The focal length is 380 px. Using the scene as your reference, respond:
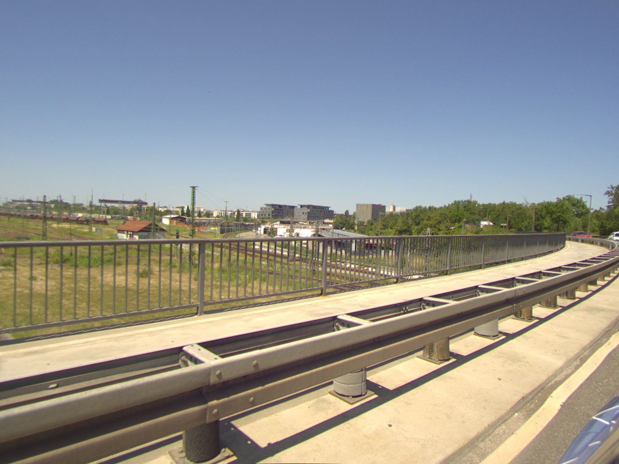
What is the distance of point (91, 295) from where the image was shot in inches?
1688

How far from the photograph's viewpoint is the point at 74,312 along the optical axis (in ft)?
114

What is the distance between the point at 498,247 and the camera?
12736 millimetres

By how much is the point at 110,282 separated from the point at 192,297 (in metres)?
15.2

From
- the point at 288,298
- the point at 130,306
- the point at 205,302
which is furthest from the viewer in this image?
the point at 288,298

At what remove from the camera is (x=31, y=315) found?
33605 mm

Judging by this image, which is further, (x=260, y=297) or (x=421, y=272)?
(x=260, y=297)

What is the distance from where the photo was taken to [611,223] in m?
68.6

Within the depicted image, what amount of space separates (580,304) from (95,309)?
39.7m

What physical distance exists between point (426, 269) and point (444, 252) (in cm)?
97

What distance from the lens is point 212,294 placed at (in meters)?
45.9

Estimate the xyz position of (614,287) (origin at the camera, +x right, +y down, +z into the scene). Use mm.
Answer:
(7169, 1253, 9293)

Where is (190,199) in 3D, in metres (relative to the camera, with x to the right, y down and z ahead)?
(-20.50, -5.46, 65.64)

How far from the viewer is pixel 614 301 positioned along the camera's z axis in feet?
25.0

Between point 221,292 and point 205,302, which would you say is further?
point 221,292

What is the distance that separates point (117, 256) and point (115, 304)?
36.3m

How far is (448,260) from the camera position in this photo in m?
9.99

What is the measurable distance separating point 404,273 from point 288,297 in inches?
1516

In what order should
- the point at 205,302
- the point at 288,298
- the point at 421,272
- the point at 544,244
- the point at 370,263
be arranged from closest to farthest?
the point at 370,263 < the point at 421,272 < the point at 544,244 < the point at 205,302 < the point at 288,298

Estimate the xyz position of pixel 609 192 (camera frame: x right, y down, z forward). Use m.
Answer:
(52.72, -6.74, 69.51)

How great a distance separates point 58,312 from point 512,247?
37192mm

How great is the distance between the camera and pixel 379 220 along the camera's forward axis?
213 ft

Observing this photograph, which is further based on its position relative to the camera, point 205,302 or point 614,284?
point 205,302
